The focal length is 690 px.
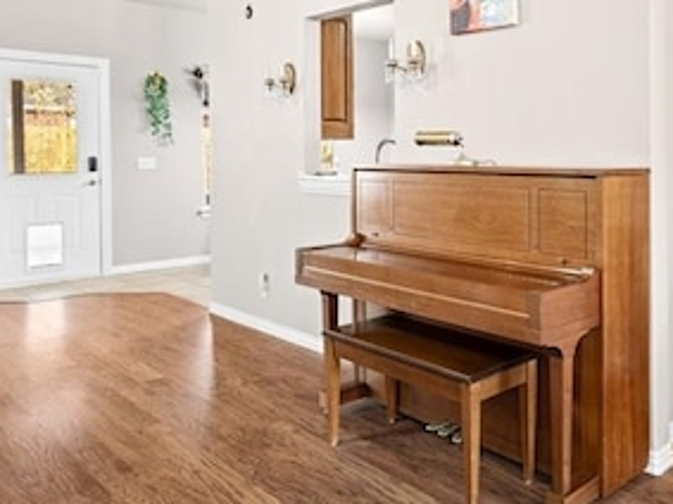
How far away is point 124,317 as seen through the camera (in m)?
5.66

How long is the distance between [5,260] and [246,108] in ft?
10.3

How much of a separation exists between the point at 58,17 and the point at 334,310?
5.08 m

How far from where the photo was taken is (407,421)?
10.4 ft

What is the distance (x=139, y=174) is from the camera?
24.6ft

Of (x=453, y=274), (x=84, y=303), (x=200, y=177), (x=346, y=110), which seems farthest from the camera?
(x=200, y=177)

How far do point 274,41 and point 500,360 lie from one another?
2.98 m

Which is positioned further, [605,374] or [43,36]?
[43,36]

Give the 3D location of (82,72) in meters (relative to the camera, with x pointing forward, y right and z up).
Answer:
(7.14, -2.26, 1.70)

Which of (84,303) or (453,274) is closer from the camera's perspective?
(453,274)

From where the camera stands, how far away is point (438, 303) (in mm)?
2419

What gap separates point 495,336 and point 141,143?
575 cm

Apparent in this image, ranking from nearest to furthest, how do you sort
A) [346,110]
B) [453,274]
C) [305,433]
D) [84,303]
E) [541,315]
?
1. [541,315]
2. [453,274]
3. [305,433]
4. [346,110]
5. [84,303]

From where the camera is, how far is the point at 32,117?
699 cm

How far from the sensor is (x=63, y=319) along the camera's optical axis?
569 centimetres

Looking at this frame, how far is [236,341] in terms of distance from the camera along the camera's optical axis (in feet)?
15.6

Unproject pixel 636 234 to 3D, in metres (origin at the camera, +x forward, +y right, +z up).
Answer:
(2.34, 1.08, 0.06)

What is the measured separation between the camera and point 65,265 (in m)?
7.29

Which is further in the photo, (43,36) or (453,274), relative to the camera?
(43,36)

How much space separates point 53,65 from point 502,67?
17.4 feet

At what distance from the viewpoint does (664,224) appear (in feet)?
7.94

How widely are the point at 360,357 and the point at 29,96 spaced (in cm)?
531

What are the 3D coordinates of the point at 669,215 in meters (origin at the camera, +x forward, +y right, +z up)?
(2.45, 1.27, 0.14)
